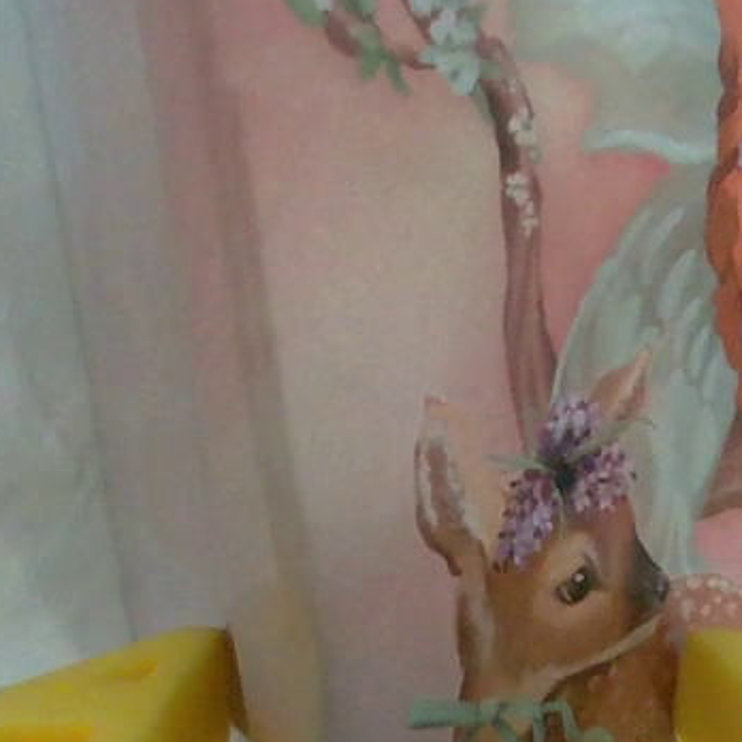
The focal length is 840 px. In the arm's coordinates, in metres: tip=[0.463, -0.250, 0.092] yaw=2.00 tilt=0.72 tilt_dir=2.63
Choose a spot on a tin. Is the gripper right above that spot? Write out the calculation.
Tin: pixel (636, 267)
Going straight down, the gripper lands at: (459, 671)
Error right in the picture ≈ 0.012 m
Error up in the picture ≈ 0.044 m
Picture right, in the arm's axes = (cos(yaw), sin(yaw)) = (cos(2.00), sin(2.00)) = (-0.416, 0.909)
Picture up, in the arm's axes = (-sin(yaw), cos(yaw)) = (-0.909, -0.416)
Move = error right × picture right + error up × picture up = 0.012 × (-0.416, 0.909) + 0.044 × (-0.909, -0.416) = (-0.045, -0.007) m
New position = tip + move = (0.463, -0.250) + (-0.045, -0.007) = (0.418, -0.257) m
Distance to move = √((-0.045)² + (-0.007)²) = 0.046 m
Lined up (within 0.02 m)? 0.046 ≥ 0.02, so no
